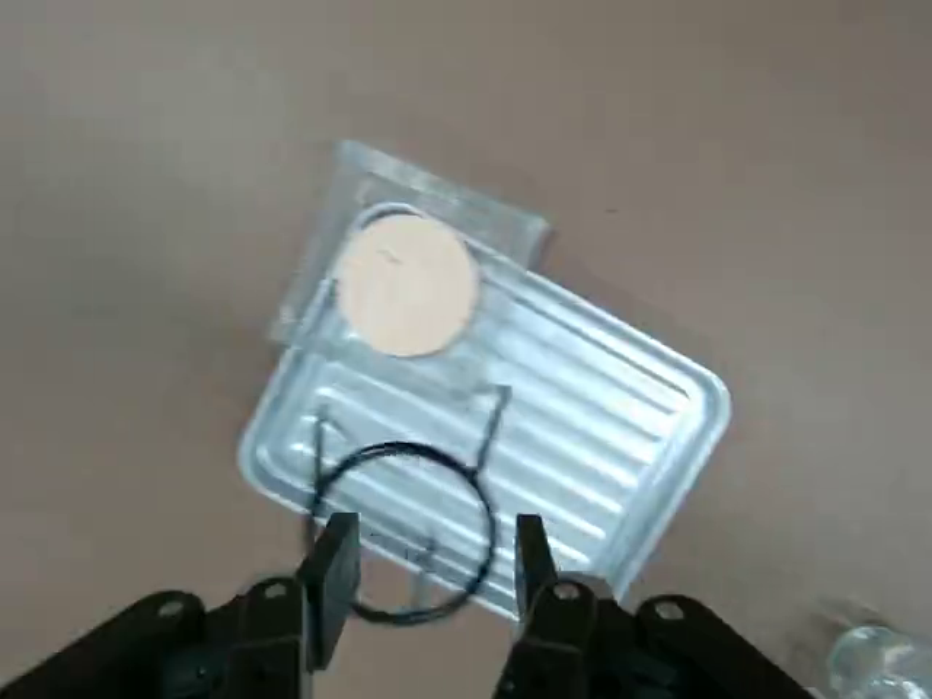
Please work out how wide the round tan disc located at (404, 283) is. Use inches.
Something like 3.3 in.
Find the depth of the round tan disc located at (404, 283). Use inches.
It's about 13.2 in away.
